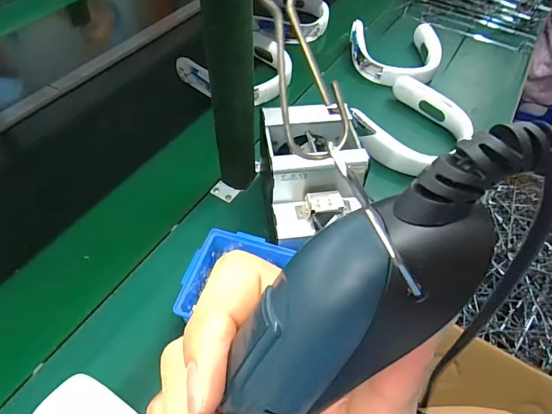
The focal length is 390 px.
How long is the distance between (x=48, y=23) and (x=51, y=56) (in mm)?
107

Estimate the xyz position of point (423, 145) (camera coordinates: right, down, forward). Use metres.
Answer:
(0.310, -0.128, 0.807)

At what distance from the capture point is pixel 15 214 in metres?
1.366

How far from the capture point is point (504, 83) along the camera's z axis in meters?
0.898

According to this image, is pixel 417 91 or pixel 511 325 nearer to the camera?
pixel 417 91

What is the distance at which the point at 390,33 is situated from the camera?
3.298 ft

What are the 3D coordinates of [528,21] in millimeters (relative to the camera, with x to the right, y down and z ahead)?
(690, -508, 1047)

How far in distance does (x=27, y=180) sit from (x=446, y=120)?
135.6 centimetres

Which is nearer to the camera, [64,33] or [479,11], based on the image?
[479,11]

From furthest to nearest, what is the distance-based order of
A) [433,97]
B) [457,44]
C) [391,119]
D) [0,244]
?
1. [0,244]
2. [457,44]
3. [391,119]
4. [433,97]

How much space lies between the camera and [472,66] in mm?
964

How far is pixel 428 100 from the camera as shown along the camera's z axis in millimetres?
761

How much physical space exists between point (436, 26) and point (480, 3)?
8.42 inches

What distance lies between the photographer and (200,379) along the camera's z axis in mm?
118

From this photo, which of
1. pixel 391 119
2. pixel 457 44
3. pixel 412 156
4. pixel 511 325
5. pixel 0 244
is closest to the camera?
pixel 412 156

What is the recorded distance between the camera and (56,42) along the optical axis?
4.348 ft

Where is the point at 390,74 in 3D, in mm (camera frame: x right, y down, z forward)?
(245, -284, 824)

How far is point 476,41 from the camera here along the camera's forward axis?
982 mm

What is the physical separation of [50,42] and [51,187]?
501 millimetres

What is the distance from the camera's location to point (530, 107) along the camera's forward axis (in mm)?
1991

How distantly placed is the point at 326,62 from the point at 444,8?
46.2cm

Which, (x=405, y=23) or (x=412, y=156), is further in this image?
(x=405, y=23)

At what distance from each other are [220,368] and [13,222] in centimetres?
153.9
